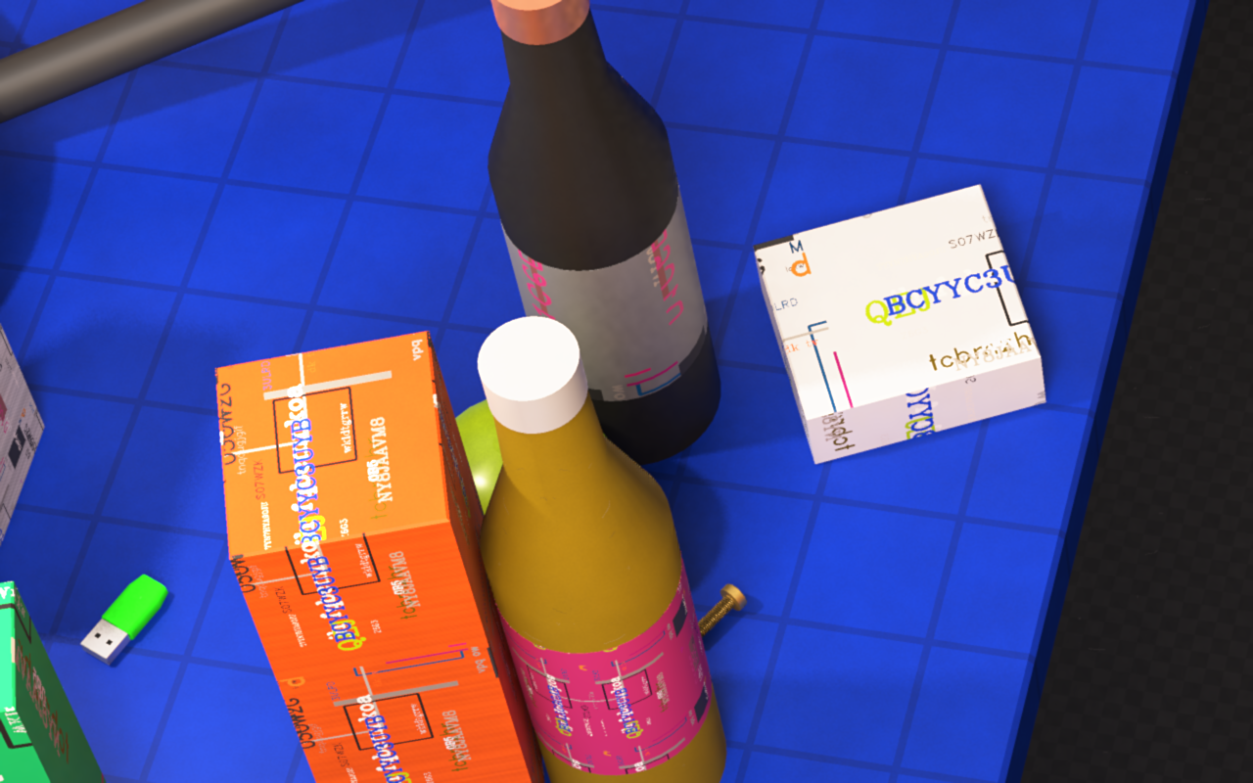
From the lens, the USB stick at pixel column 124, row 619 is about 1.60m away.
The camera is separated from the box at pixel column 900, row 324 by 1.60m.
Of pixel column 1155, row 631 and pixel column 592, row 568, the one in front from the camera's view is pixel column 592, row 568.
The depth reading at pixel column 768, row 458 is 1.61m.
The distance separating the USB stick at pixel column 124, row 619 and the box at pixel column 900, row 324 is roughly 0.28m.
